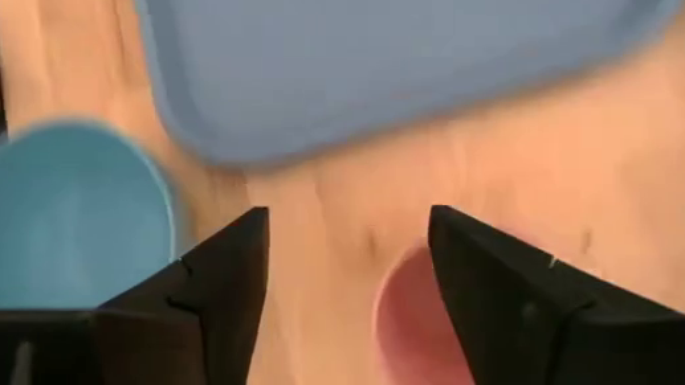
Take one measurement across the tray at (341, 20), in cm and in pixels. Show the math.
True size ≈ 31.5 cm
Opposite edges: (143, 36), (647, 36)
Apparent size = 647 − 143 = 504 px
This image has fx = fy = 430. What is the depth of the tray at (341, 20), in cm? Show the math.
Distance from the camera = focal length × true size ÷ apparent size = 430 × 31.5 ÷ 504 = 26.9 cm
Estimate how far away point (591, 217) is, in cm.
25.0
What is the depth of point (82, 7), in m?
0.342
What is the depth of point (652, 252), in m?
0.241
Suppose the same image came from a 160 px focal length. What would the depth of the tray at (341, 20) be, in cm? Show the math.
Distance from the camera = focal length × true size ÷ apparent size = 160 × 31.5 ÷ 504 = 10.0 cm
